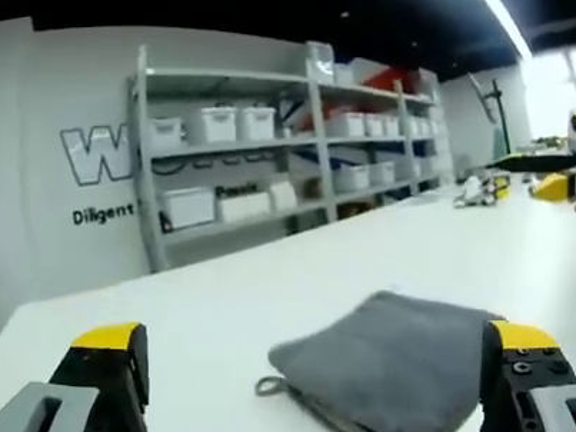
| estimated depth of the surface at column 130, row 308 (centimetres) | 61 |
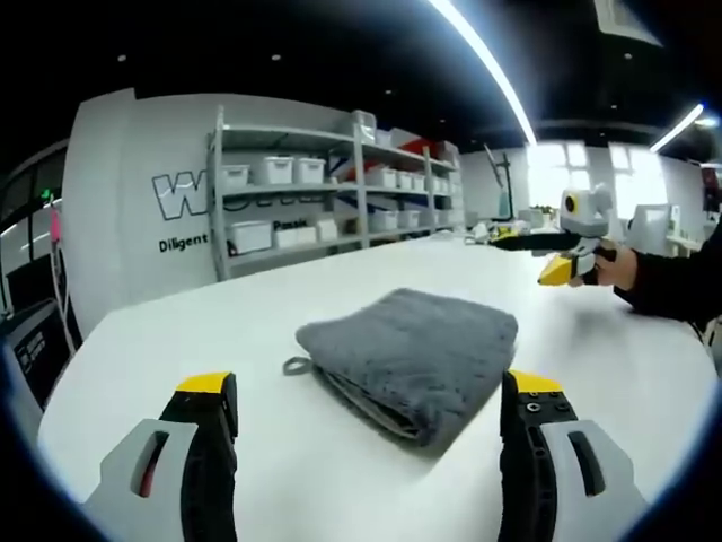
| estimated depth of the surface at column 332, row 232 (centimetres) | 265 |
